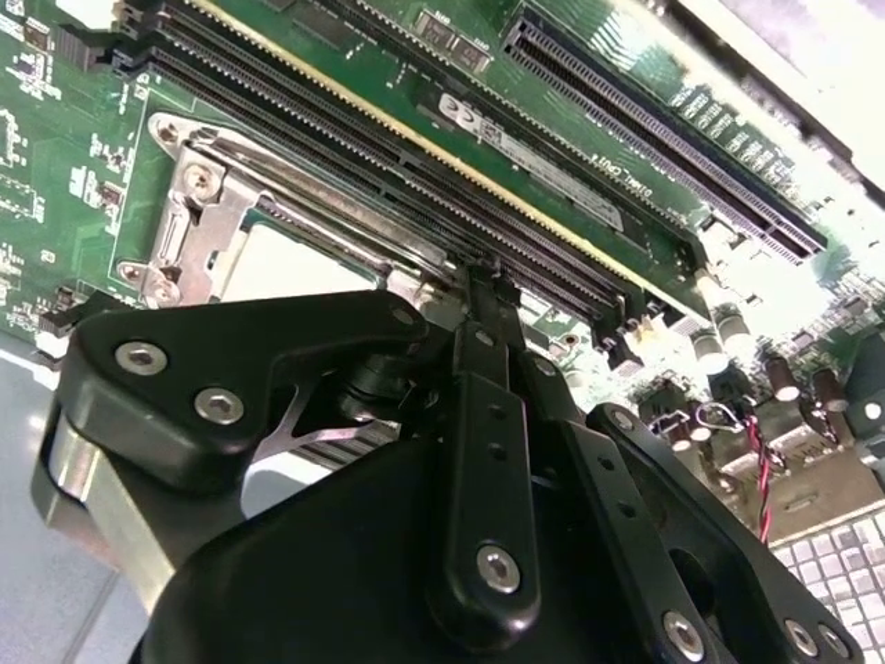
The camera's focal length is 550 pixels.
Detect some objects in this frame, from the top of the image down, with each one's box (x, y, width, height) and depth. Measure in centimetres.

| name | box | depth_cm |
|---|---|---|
| green computer motherboard | [0, 0, 885, 405] | 12.3 |
| green RAM module | [178, 0, 530, 321] | 12.9 |
| red and black wire | [745, 415, 28, 130] | 15.7 |

